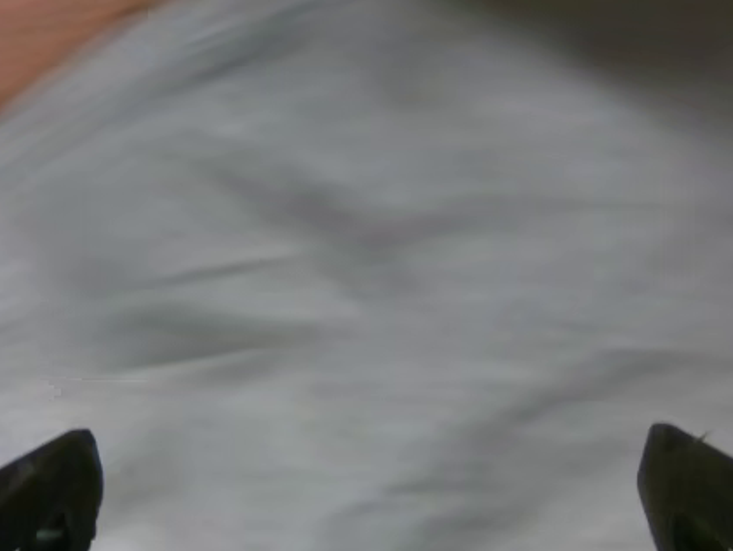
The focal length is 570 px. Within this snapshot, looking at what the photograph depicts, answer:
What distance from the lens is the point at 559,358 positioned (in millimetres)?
205

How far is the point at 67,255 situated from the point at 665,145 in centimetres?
25.0

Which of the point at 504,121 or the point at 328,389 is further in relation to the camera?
the point at 328,389

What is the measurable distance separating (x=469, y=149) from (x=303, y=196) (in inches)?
2.58

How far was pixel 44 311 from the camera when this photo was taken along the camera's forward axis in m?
0.272

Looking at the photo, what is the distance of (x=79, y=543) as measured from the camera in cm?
9.1

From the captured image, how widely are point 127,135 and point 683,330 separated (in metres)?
0.226

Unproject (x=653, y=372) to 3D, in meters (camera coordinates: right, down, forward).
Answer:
(0.100, 0.034, 0.196)

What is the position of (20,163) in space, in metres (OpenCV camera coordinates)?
(-0.159, -0.052, 0.256)

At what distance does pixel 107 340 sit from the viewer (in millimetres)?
264

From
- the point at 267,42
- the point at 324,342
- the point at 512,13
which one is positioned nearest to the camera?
the point at 512,13

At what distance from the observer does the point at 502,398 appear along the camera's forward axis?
0.703ft

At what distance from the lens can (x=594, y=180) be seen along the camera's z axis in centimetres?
18.8

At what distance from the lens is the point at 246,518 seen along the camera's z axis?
0.263 meters

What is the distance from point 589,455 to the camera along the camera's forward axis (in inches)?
8.24

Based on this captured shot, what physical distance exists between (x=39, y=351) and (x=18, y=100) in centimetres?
12.0

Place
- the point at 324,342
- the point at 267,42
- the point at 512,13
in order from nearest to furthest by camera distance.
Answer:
1. the point at 512,13
2. the point at 267,42
3. the point at 324,342

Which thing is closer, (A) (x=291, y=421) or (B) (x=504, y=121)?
(B) (x=504, y=121)

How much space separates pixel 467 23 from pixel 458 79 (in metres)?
0.018

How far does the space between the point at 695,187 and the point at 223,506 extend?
236 mm

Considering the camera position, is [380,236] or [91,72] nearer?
[380,236]

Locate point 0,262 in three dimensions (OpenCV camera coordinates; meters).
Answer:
(-0.178, -0.006, 0.273)

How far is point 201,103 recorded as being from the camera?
0.223m
